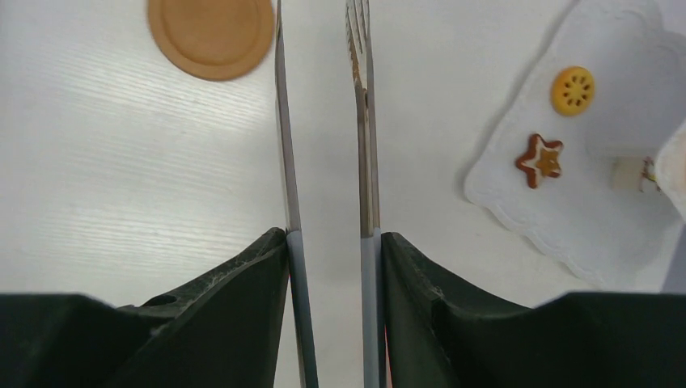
Measured only along the gripper's pointing direction, how far away from the fingertips is the white doily plate at column 603, row 229, in inches? Digits only. 4.9
Is the target, the white doily plate at column 603, row 229, left or right of where the fingers are? right
